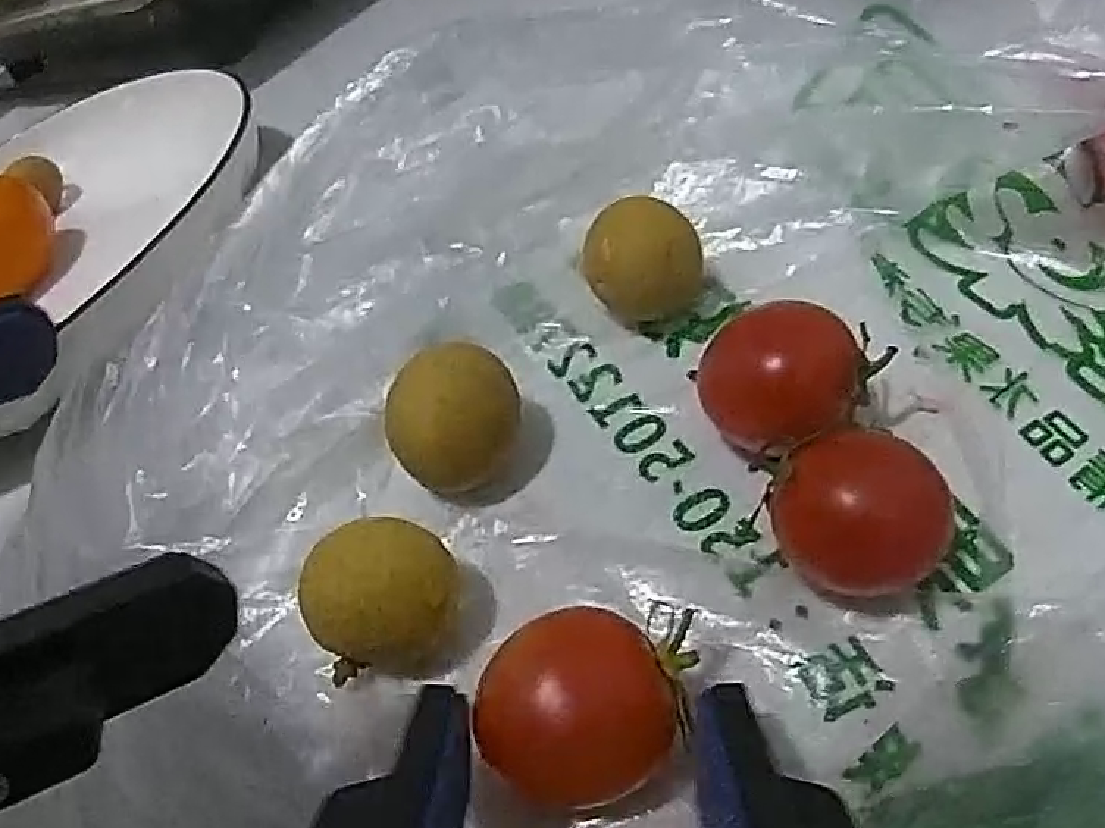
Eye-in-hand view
Confirm or deny: the small yellow-green fruit near (x=645, y=263) is wider than 0.011 m. yes
